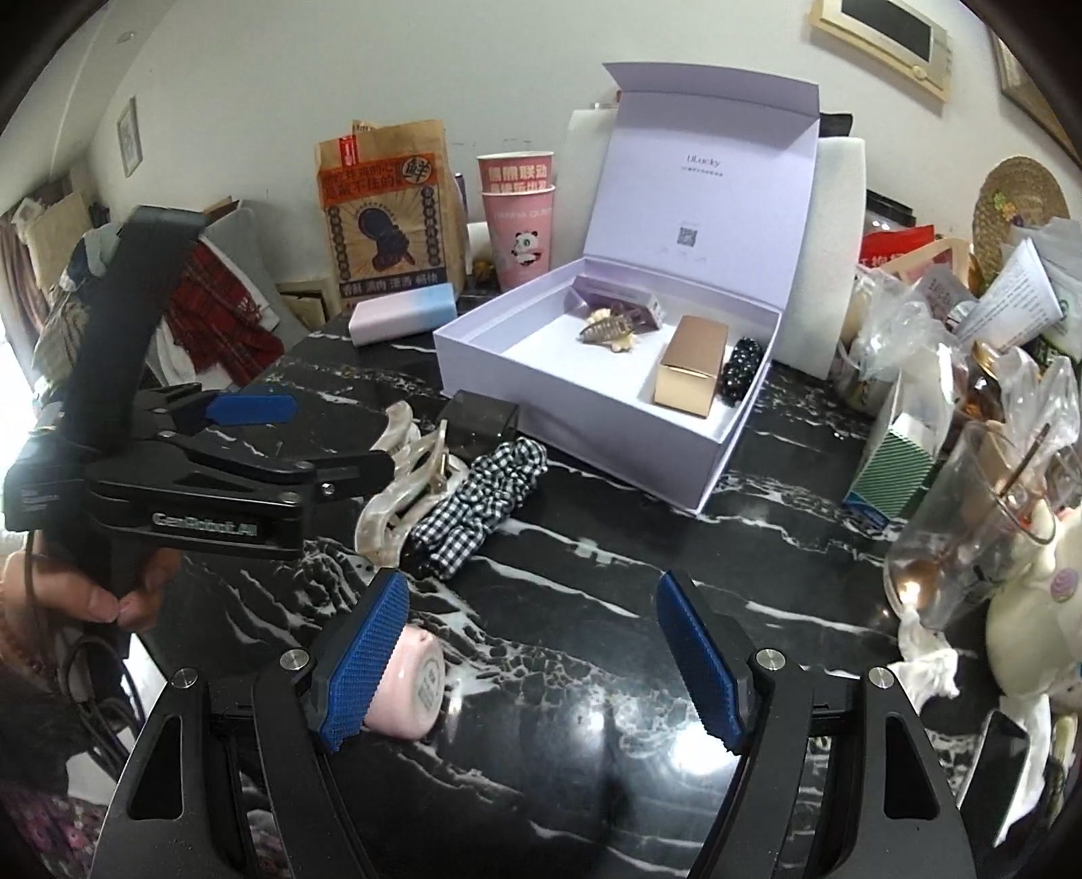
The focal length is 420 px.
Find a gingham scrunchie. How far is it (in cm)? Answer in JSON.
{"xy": [501, 480], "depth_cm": 24.0}
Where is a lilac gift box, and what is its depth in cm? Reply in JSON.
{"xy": [700, 209], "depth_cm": 33.1}
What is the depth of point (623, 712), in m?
0.16
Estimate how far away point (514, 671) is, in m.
0.18
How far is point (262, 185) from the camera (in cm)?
78.3
